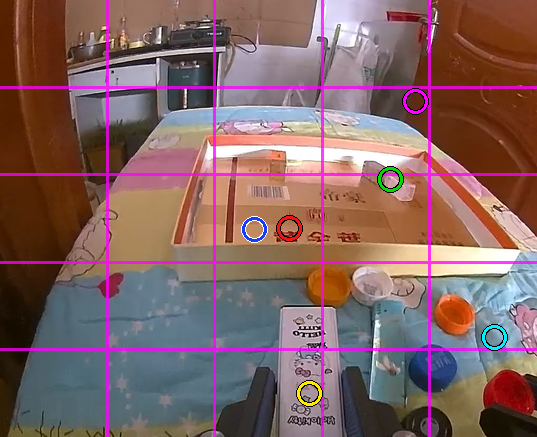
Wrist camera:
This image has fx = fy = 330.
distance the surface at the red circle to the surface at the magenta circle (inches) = 40.7
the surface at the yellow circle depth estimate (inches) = 4.2
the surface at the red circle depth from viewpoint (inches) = 11.2
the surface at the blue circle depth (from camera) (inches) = 11.0
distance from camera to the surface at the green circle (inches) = 13.6
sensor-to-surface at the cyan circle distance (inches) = 7.4
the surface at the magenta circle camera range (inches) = 41.8
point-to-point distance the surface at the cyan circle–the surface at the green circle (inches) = 8.2
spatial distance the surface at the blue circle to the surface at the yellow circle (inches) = 7.2
